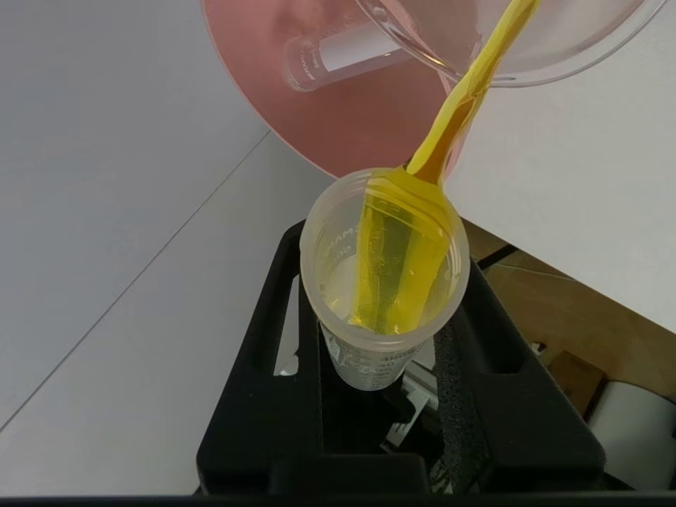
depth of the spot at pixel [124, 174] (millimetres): 328
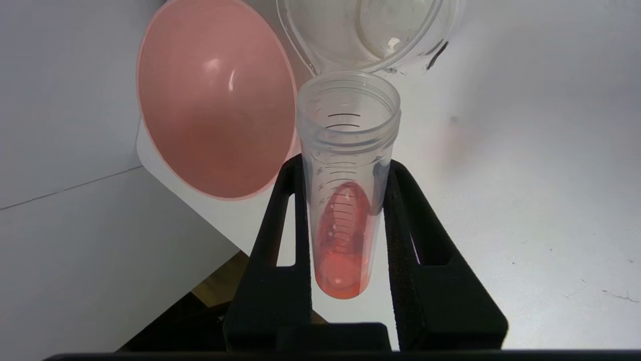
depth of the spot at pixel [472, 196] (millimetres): 251
